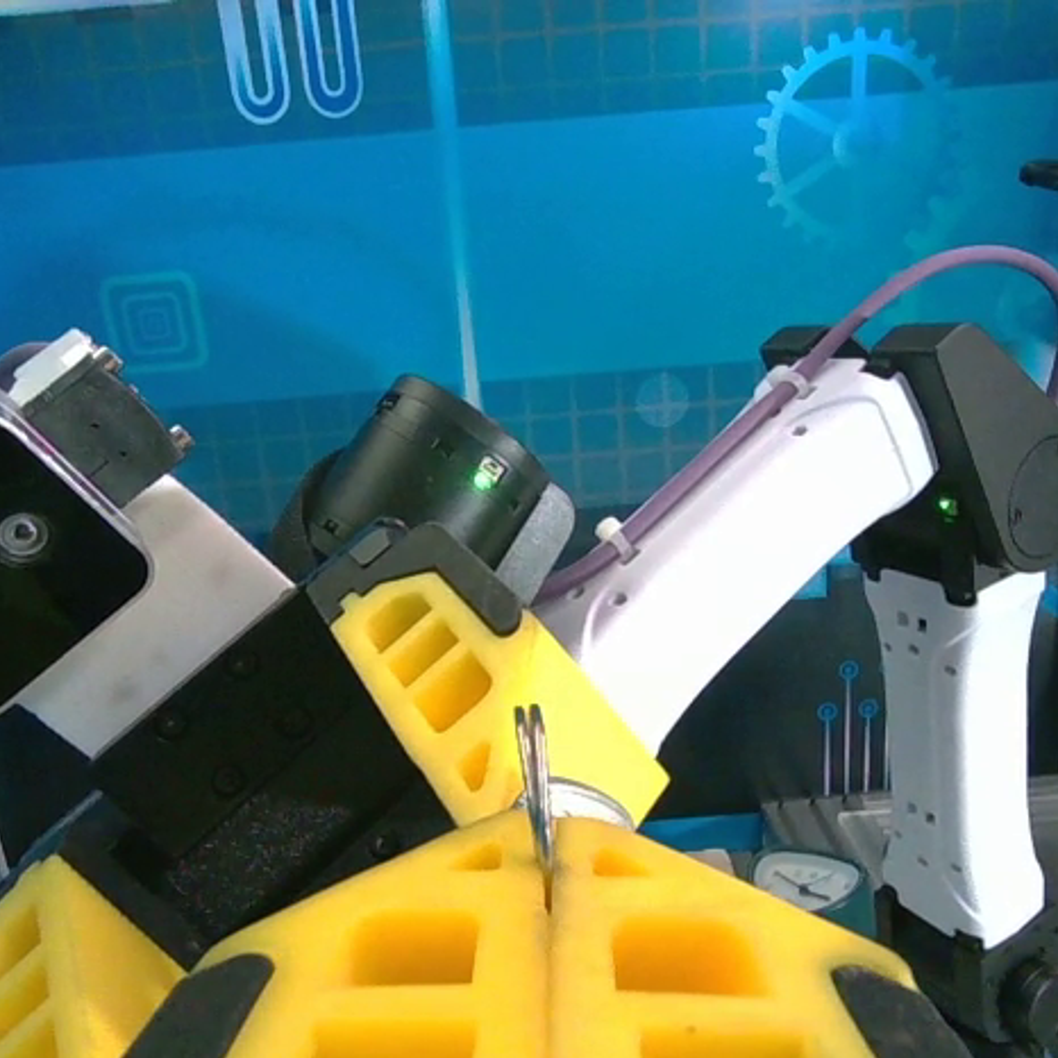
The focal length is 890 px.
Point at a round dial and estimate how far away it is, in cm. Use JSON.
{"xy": [816, 884], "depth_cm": 63.1}
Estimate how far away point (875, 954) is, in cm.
6.5
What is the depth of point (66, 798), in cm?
80.7
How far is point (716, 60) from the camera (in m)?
0.644
